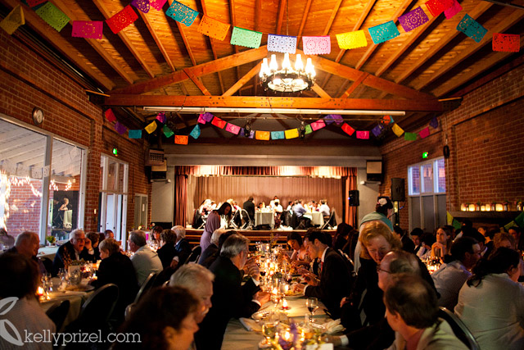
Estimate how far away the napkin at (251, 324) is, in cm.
245.3
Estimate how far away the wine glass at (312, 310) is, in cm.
250.6
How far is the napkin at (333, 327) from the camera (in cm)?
235.2
